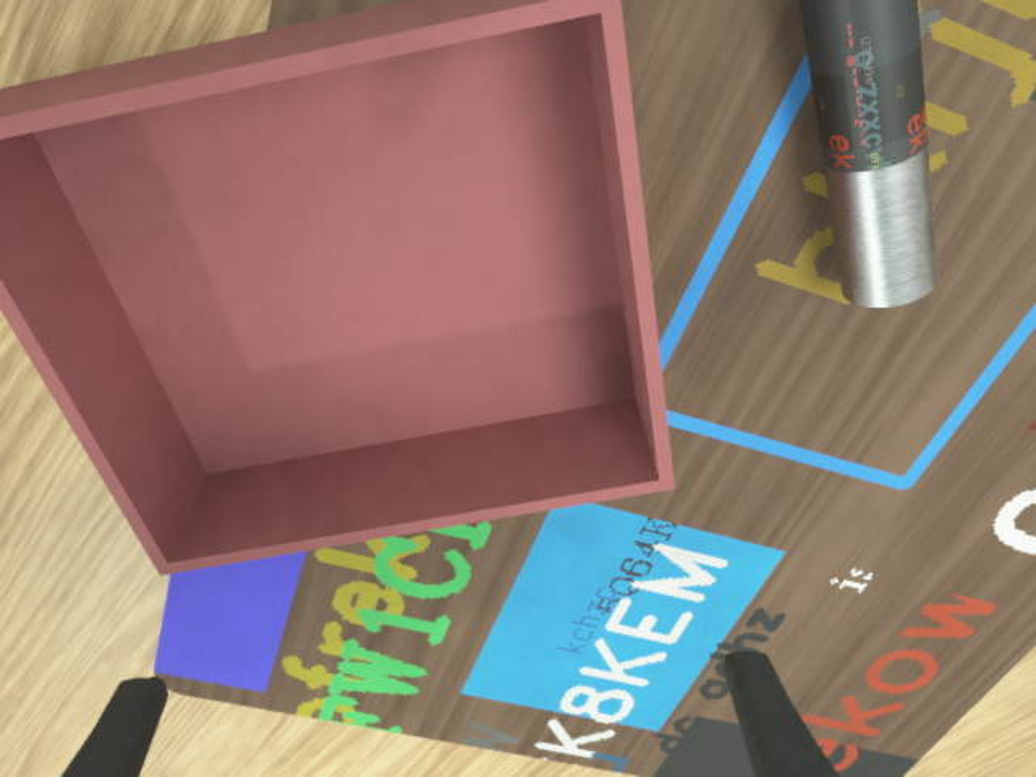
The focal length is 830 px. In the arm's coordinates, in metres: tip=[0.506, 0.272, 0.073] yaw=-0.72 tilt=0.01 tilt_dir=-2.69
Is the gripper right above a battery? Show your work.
Battery: pixel (873, 146)
Spot straight below the gripper: (458, 425)
Gap right in the picture ≈ 0.077 m
Gap up in the picture ≈ 0.068 m
Picture right, in the arm's axes = (cos(yaw), sin(yaw)) = (cos(-0.72), sin(-0.72)) = (0.752, -0.659)
Picture up, in the arm's axes = (-sin(yaw), cos(yaw)) = (0.659, 0.752)
Move = gap right × picture right + gap up × picture up = 0.077 × (0.752, -0.659) + 0.068 × (0.659, 0.752) = (0.103, 0.000) m
New position = tip + move = (0.506, 0.272) + (0.103, 0.000) = (0.609, 0.272) m
Distance to move = √(0.103² + 0.000²) = 0.103 m
Lined up (within 0.02 m)? 0.103 ≥ 0.02, so no
